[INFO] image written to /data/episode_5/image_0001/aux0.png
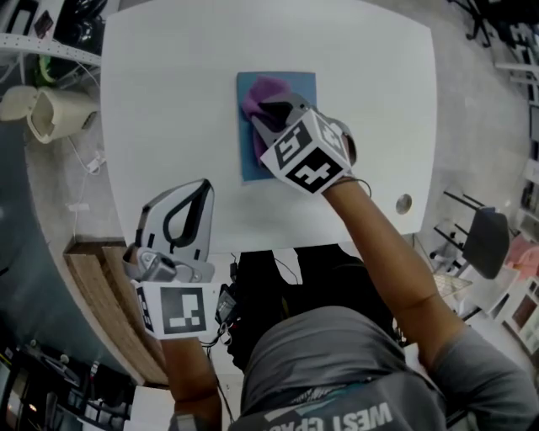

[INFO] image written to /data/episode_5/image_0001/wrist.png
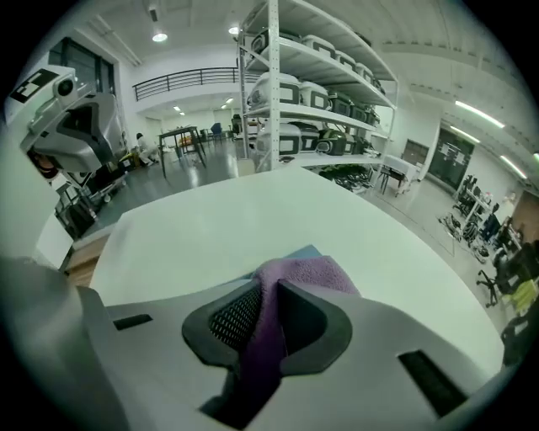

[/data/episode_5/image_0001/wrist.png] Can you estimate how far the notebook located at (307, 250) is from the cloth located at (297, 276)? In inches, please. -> 2.0
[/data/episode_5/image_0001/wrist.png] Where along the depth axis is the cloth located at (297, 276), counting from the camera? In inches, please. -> 4.5
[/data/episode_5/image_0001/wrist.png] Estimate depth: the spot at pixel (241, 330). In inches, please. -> 2.9
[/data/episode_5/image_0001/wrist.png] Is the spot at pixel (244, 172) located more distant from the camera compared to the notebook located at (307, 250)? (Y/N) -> Y
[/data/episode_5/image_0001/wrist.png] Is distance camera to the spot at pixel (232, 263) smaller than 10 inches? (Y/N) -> Y
